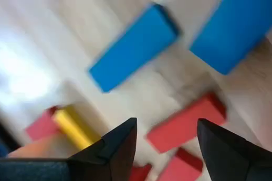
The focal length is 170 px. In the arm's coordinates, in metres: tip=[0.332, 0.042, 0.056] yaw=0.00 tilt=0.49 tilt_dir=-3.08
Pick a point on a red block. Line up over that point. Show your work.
Red block: pixel (186, 123)
Spot straight below the gripper: (189, 100)
Error right in the picture ≈ 0.002 m
Error up in the picture ≈ -0.017 m
Picture right, in the arm's axes = (cos(yaw), sin(yaw)) = (cos(0.00), sin(0.00)) = (1.000, 0.000)
Picture up, in the arm's axes = (-sin(yaw), cos(yaw)) = (0.000, 1.000)
Move = error right × picture right + error up × picture up = 0.002 × (1.000, 0.000) + (-0.017) × (0.000, 1.000) = (0.002, -0.017) m
Goal = tip + move = (0.332, 0.042) + (0.002, -0.017) = (0.334, 0.025) m
Distance to move = √(0.002² + (-0.017)²) = 0.017 m
Lined up already (within 0.02 m)? 0.017 < 0.02, so yes
